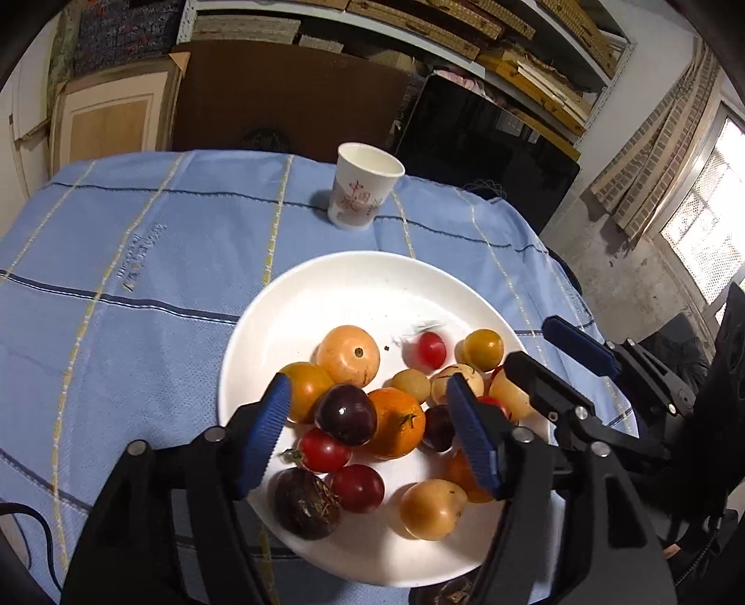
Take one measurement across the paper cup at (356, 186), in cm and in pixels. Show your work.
Actual span ≈ 5.9 cm
Edges: (333, 182), (390, 192)
Span in the image = √((390 − 333)² + (192 − 182)²) = 58 px
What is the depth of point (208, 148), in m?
0.82
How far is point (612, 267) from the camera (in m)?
1.05
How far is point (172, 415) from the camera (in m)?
0.14
